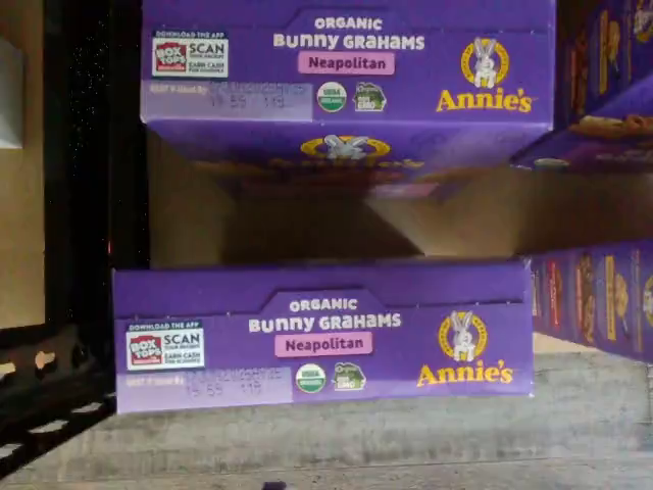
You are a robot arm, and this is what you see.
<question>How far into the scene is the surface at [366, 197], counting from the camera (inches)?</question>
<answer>Roughly 15.2 in from the viewpoint.</answer>
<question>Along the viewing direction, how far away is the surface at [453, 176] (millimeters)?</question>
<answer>291 mm, roughly.</answer>
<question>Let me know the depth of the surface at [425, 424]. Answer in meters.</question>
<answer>The depth is 0.467 m.</answer>
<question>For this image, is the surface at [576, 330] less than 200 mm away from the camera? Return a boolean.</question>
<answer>false</answer>
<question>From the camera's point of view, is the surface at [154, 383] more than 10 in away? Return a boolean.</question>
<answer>false</answer>
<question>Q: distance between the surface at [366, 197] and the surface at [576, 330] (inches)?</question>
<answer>Best guess: 5.9 in.</answer>
